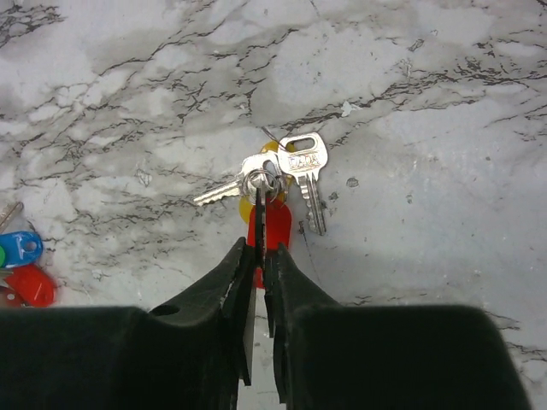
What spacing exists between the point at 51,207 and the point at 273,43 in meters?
0.172

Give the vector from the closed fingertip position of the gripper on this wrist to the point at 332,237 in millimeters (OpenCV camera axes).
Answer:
(35, -4, 23)

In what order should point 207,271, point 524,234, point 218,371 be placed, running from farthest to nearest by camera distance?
point 207,271, point 524,234, point 218,371

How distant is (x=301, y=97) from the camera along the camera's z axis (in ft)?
0.573

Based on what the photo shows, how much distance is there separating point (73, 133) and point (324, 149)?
15.8 centimetres

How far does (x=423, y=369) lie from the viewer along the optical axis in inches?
1.14

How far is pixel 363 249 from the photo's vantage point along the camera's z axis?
0.169 meters

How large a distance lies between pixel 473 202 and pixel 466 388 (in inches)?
5.94

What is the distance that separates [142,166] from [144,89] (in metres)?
0.045

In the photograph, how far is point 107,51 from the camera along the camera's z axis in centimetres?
20.2

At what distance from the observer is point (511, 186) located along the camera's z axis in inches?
6.01

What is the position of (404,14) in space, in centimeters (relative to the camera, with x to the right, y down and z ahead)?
(6.3, -9.4, 16.2)

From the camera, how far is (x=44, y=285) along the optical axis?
210 millimetres

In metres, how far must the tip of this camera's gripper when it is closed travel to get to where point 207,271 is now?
0.055

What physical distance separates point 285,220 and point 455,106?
0.323ft

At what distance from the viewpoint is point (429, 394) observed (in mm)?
28

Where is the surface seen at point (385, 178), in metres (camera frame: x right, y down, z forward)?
(0.054, -0.015, 0.166)

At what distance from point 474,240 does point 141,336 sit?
16.1 cm

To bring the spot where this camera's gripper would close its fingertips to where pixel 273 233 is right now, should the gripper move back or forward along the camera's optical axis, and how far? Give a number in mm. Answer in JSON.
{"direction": "forward", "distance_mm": 23}

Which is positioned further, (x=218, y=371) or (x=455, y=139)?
(x=455, y=139)

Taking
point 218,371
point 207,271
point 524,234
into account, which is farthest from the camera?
point 207,271

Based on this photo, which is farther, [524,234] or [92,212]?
[92,212]

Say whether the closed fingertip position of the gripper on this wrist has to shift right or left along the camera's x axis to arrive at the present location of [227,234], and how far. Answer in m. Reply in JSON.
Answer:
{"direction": "left", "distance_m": 0.021}

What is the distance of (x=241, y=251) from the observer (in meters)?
0.129

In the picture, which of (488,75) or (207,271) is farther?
(207,271)

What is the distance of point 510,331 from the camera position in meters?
0.154

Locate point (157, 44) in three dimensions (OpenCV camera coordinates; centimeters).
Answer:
(-6.9, -9.5, 19.4)
